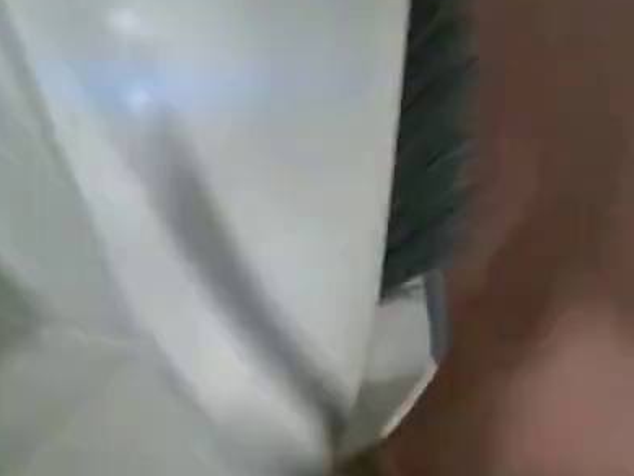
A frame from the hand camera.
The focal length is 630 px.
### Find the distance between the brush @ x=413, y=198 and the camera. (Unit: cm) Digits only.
16.1

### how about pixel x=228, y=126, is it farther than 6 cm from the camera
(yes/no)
yes

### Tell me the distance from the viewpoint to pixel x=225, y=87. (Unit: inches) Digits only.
5.4

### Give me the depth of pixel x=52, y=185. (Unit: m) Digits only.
0.173

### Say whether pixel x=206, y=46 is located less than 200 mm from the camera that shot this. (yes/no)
yes

